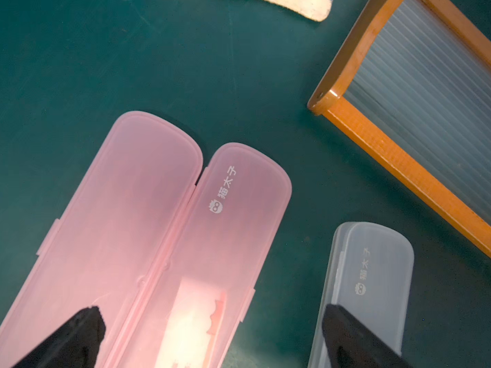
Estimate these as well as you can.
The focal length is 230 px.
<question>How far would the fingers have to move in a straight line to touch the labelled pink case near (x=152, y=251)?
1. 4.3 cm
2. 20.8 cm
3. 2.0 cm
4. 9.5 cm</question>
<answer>4.</answer>
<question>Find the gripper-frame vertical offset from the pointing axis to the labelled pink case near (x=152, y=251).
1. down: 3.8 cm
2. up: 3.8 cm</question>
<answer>1.</answer>
